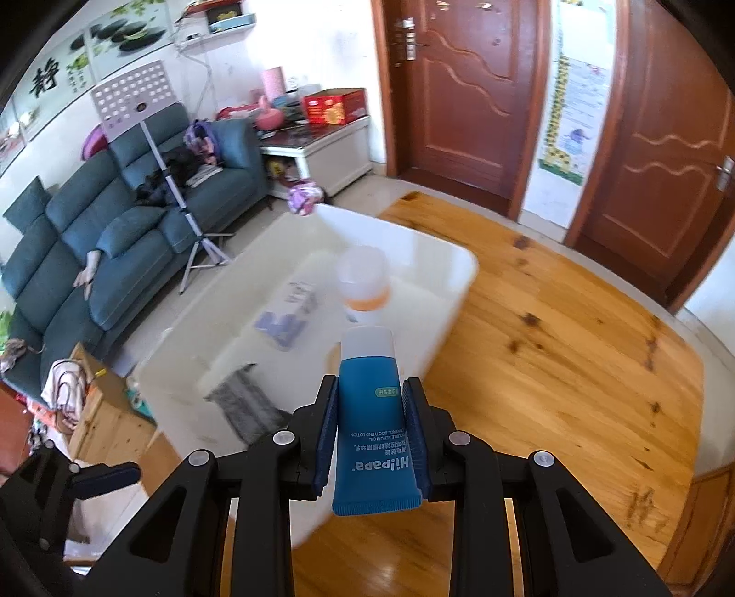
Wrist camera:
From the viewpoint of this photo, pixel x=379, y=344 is 117 mm away.
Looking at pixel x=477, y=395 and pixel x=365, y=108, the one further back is pixel x=365, y=108.
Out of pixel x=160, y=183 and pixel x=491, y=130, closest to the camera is pixel x=160, y=183.
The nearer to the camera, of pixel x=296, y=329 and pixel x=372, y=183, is pixel x=296, y=329.
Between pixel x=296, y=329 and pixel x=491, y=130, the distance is 1606 mm.
